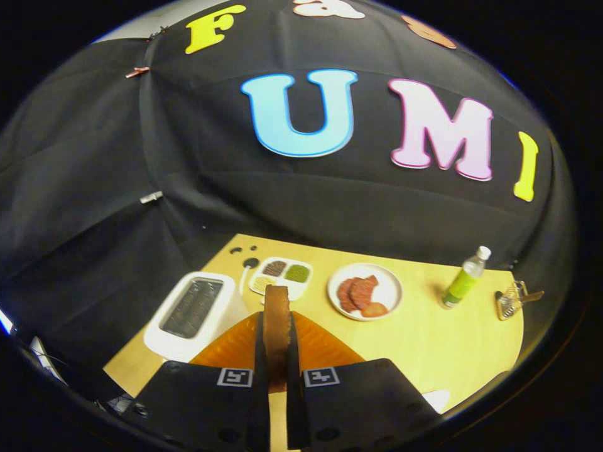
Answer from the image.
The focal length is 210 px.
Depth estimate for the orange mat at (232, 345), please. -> Somewhere near 0.089 m.
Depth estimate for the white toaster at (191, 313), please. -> Somewhere near 0.281 m.
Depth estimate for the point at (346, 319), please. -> Somewhere near 0.440 m.
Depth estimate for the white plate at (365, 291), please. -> Somewhere near 0.481 m.
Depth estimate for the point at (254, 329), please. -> Somewhere near 0.110 m.
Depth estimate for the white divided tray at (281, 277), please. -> Somewhere near 0.555 m.
